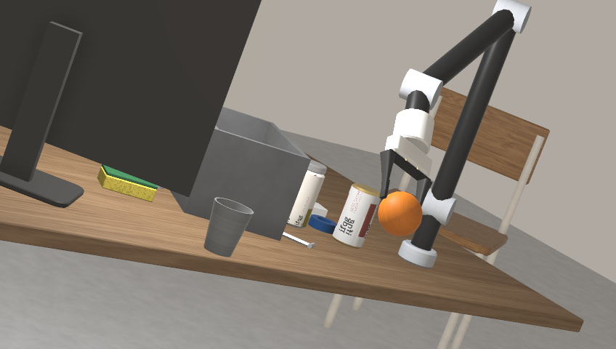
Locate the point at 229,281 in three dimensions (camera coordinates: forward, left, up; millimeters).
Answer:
(4942, 265, -361)

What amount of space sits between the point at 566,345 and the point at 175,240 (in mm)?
3642

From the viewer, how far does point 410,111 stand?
2.710m

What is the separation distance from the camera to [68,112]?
249.4 cm

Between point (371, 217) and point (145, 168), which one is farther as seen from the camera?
point (371, 217)

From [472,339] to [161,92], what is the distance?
3134 mm

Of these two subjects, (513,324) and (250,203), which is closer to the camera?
(250,203)

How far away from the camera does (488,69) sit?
117.24 inches

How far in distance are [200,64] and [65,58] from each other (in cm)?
22.7

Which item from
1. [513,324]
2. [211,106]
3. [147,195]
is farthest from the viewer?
[513,324]

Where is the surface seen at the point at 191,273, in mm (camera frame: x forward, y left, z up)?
(4852, 388, -330)

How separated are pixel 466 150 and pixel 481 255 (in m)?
1.680

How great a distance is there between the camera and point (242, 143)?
2737mm

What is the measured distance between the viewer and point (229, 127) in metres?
3.026

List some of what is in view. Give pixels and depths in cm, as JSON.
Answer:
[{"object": "sponge", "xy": [126, 184], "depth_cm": 270.1}]

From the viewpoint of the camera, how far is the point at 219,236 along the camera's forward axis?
2.519 metres

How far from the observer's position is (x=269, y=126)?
3.036m

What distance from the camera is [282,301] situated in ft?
16.209
